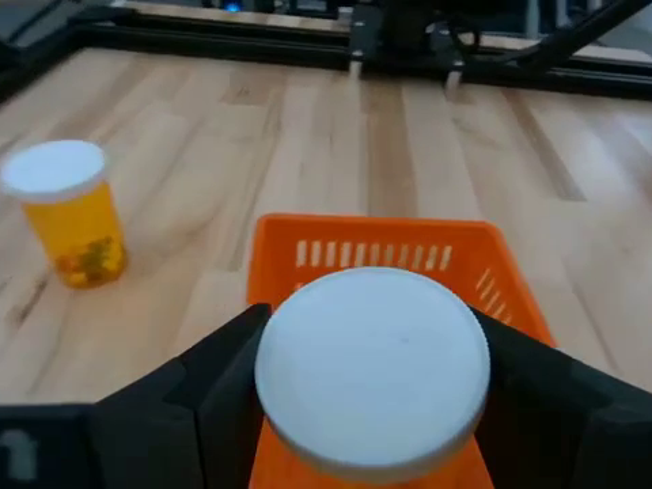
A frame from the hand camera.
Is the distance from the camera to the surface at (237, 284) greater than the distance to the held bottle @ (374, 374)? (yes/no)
yes
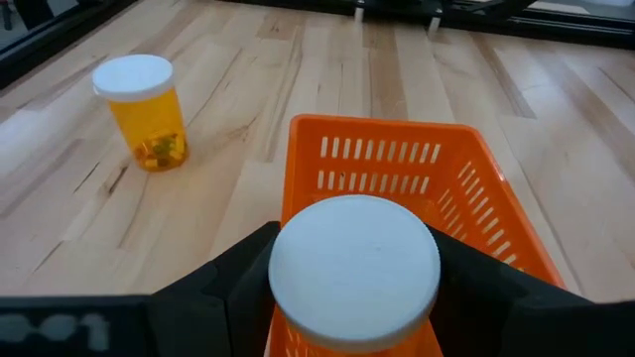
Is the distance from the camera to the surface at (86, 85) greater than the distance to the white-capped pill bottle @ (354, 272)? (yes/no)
yes
